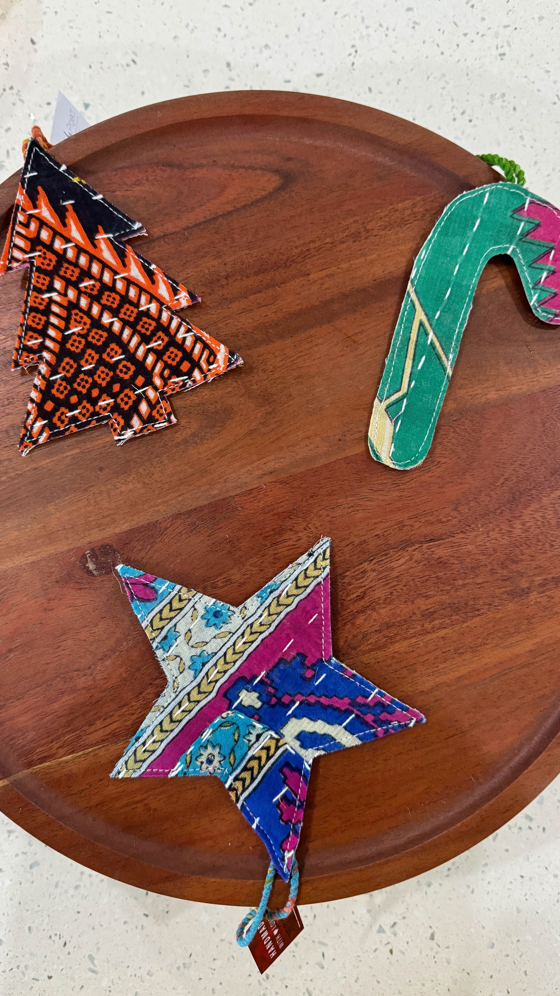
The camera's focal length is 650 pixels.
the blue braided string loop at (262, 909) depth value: 24.3 cm.
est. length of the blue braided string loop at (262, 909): 3.7 cm.
